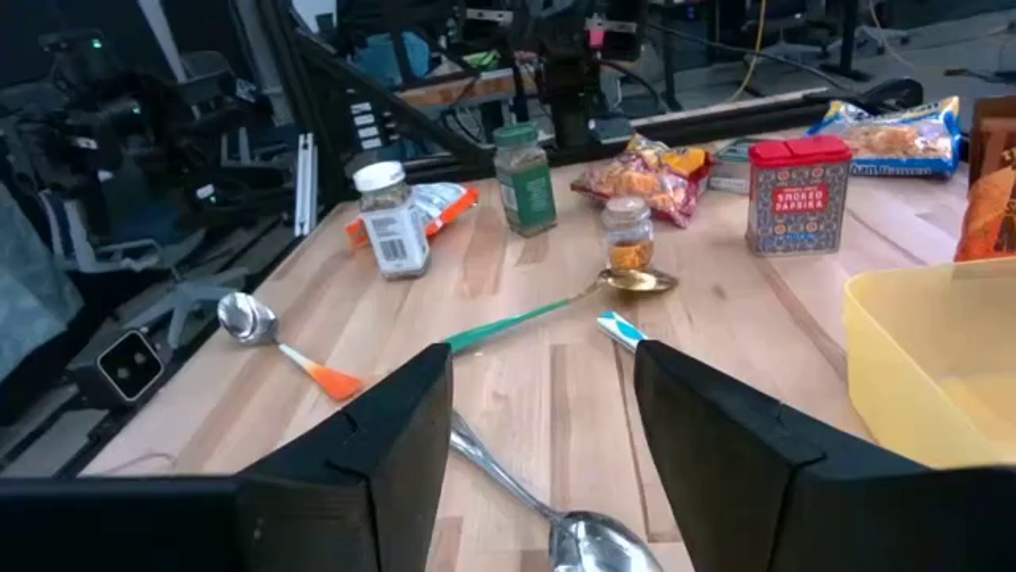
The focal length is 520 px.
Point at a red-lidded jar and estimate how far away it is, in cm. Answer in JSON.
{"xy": [799, 166], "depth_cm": 37.4}
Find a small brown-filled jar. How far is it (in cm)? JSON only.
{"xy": [626, 213], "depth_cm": 40.6}
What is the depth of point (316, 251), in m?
0.615
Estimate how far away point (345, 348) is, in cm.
41.6
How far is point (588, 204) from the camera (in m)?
0.583
